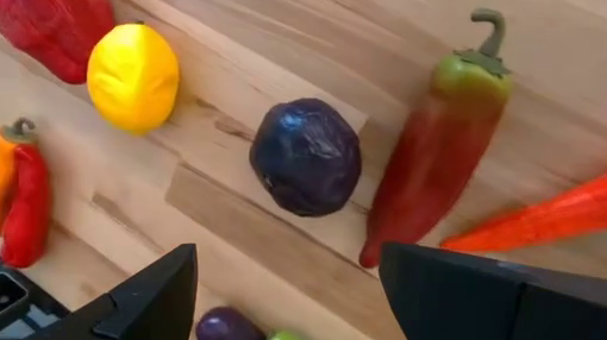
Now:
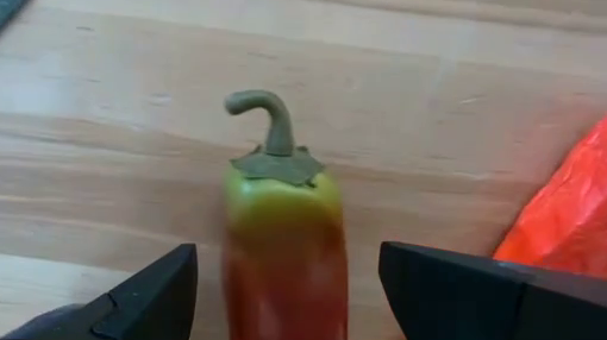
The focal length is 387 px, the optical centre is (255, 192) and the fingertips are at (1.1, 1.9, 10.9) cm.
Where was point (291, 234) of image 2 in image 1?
[474, 106]
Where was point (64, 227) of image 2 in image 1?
[323, 62]
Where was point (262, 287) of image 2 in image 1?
[437, 130]
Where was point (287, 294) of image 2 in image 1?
[451, 141]
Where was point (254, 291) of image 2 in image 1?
[428, 132]
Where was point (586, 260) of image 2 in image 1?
out of view
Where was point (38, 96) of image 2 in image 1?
out of view
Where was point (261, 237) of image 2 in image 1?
[455, 97]
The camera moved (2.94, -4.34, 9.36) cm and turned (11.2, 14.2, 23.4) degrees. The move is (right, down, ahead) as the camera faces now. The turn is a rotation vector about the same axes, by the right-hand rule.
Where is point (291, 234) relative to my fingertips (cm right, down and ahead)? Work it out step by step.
In image 1: (474, 106)
Lens distortion: small
Corrected for the turn = (474, 106) rotated by (-11.2, -14.2, -23.4) degrees = (327, 134)
Parallax in y = 134 - 234 = -100 px
Pixels from centre = 134 - 192 = -58 px
Depth = (focal length * move down - pixels from centre * move ahead) / parallax = (387 * (-4.34) - (-58) * 9.36) / (-100) = (-1679.58 - (-542.88)) / (-100) = -1136.7 / (-100) = 11.4 cm
Right of the camera = (x - centre x) * depth / focal length = (291 - 255) * 11.4 / 387 = 1.1 cm
Down from the camera = (y - centre y) * depth / focal length = (234 - 192) * 11.4 / 387 = 1.2 cm
From the fingertips = (right, down, depth) - fingertips = (1.1, 1.2, 11.4) - (1.1, 1.9, 10.9) = (0.0, -0.7, 0.5) cm
Between the fingers? maybe
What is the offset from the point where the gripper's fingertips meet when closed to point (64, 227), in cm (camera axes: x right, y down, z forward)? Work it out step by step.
In image 1: (323, 62)
Lens distortion: small
Corrected for the turn = (323, 62) rotated by (-11.2, -14.2, -23.4) degrees = (188, 144)
Parallax in x = 188 - 64 = 124 px
Pixels from centre = 188 - 255 = -67 px
Depth = (focal length * move right - pixels from centre * move ahead) / parallax = (387 * 2.94 - (-67) * 9.36) / 124 = (1137.78 - (-627.12)) / 124 = 1764.9 / 124 = 14.2 cm
Right of the camera = (x - centre x) * depth / focal length = (64 - 255) * 14.2 / 387 = -7.0 cm
Down from the camera = (y - centre y) * depth / focal length = (227 - 192) * 14.2 / 387 = 1.3 cm
From the fingertips = (right, down, depth) - fingertips = (-7.0, 1.3, 14.2) - (1.1, 1.9, 10.9) = (-8.1, -0.6, 3.3) cm
Between the fingers? no
